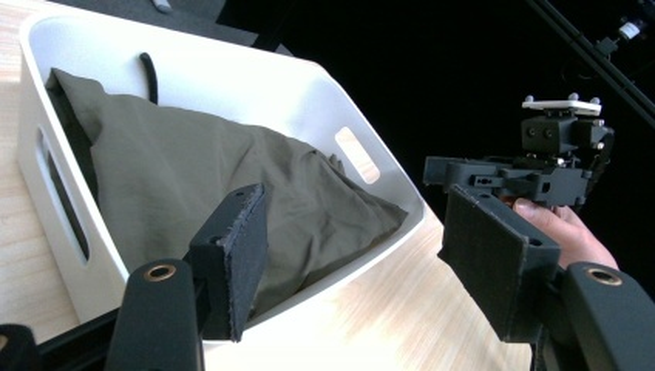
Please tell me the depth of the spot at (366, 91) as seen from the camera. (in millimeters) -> 1442 mm
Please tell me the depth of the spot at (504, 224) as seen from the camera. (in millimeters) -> 75 mm
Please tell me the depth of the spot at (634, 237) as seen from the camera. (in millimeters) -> 1048 mm
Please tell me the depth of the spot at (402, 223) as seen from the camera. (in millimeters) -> 323 mm
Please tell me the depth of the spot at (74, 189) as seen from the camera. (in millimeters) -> 136 mm
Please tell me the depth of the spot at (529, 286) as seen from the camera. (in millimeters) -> 70 mm
